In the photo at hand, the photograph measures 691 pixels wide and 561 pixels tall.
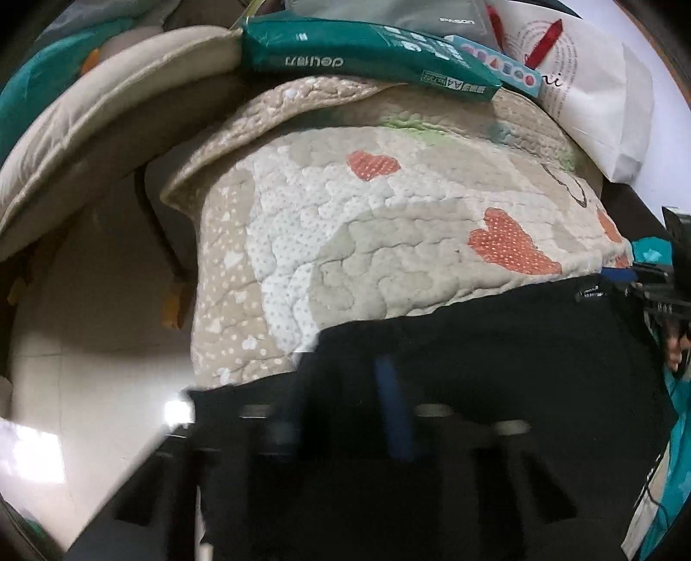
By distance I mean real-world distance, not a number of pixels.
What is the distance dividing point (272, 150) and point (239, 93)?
96mm

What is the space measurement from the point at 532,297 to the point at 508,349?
0.051m

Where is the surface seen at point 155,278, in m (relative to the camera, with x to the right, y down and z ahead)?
(-0.420, -0.027, 0.481)

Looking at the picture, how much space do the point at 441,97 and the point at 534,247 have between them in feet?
0.757

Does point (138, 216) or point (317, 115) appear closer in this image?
point (317, 115)

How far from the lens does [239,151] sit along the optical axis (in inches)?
7.50

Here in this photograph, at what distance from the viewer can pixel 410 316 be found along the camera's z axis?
13.8cm

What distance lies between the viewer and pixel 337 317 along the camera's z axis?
13.3cm

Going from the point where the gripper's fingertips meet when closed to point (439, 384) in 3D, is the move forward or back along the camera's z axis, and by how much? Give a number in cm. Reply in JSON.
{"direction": "back", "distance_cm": 1.9}

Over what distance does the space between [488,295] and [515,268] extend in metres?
0.040

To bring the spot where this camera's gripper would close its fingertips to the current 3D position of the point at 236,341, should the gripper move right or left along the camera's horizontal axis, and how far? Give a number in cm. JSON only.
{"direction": "left", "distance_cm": 5.8}

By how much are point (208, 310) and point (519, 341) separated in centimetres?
18.8

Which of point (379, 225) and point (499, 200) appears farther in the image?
point (499, 200)

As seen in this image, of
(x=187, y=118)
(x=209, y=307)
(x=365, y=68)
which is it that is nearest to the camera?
(x=209, y=307)

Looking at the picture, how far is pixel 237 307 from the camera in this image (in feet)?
0.462

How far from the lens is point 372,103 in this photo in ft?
0.801

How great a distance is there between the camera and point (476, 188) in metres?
0.211

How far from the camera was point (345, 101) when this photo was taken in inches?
8.67

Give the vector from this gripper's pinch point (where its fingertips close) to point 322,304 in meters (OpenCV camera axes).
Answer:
(-0.011, -0.027, 0.005)

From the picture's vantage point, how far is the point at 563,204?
257 millimetres

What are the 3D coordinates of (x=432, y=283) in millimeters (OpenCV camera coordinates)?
(50, -4, 147)

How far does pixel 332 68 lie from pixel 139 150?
206 mm

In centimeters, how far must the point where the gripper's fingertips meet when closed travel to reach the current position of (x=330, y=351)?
1.4

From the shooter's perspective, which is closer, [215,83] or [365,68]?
[215,83]

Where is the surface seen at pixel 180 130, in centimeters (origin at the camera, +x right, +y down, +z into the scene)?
(-15.1, -14.7, 17.6)

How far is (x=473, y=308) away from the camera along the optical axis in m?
0.138

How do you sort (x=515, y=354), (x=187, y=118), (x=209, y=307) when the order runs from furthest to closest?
(x=187, y=118) > (x=209, y=307) > (x=515, y=354)
